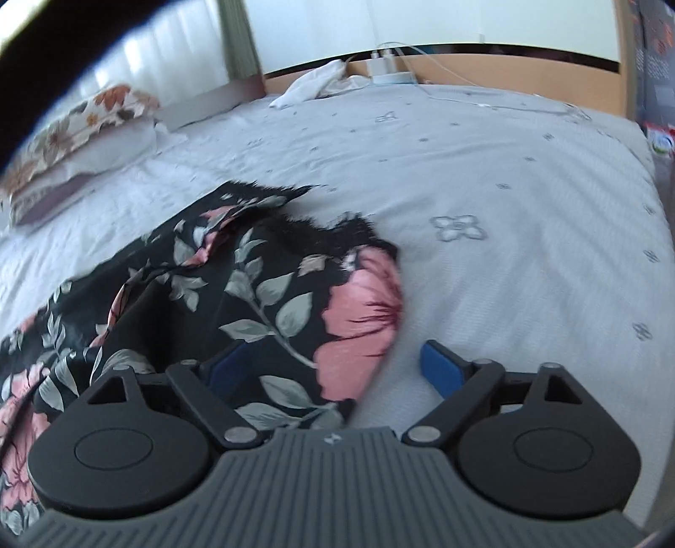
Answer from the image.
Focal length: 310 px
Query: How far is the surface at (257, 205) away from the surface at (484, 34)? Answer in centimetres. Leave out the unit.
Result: 80.3
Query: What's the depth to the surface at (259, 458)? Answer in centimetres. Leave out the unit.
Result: 4.8
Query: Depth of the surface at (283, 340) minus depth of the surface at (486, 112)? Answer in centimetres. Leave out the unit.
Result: -29.1
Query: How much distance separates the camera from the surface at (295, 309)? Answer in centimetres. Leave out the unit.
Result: 18.1
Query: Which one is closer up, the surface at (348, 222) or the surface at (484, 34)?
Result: surface at (348, 222)
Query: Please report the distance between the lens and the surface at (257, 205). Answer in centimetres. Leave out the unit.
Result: 25.4
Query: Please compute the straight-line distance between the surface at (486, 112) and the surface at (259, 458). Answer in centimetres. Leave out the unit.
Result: 57.9
